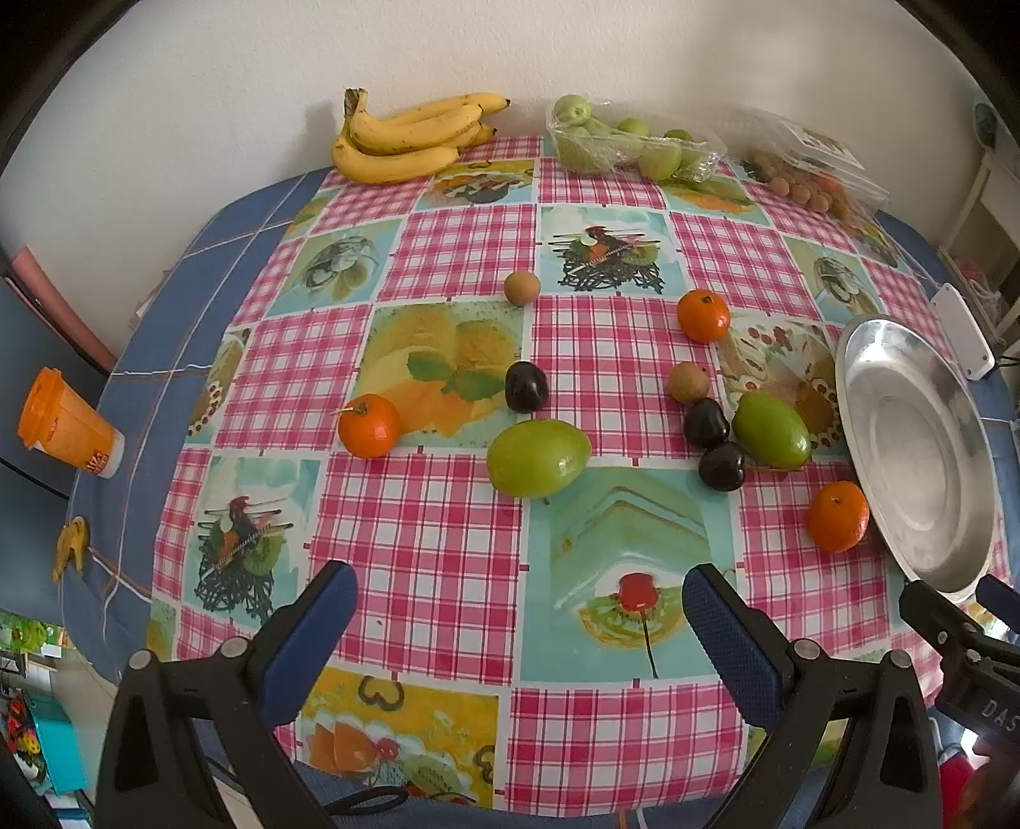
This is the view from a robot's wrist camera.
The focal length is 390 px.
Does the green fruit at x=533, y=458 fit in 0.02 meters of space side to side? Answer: Nope
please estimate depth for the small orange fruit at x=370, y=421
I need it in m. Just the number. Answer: 0.207
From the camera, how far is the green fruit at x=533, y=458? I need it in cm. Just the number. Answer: 18.7
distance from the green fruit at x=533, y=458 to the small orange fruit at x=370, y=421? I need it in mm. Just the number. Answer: 93
